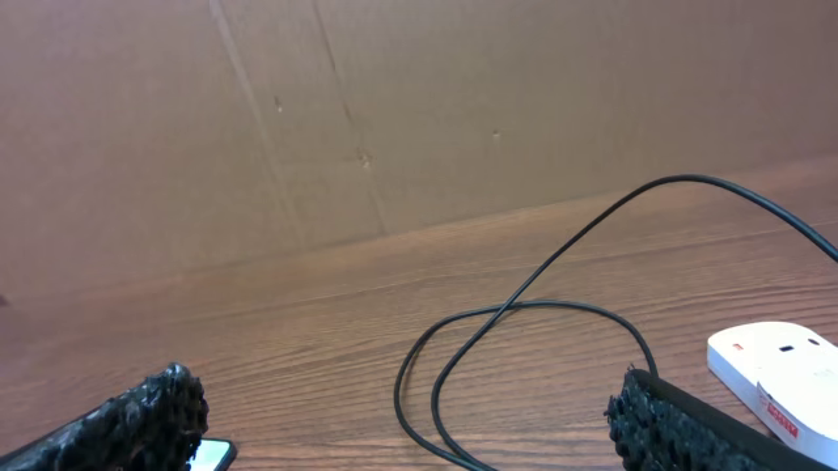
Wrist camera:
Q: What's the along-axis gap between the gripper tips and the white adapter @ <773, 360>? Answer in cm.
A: 13.4 cm
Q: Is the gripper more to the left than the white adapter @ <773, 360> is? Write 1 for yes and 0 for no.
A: 1
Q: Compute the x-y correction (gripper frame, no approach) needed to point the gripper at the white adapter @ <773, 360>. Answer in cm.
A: 22.0 cm right and 10.8 cm down
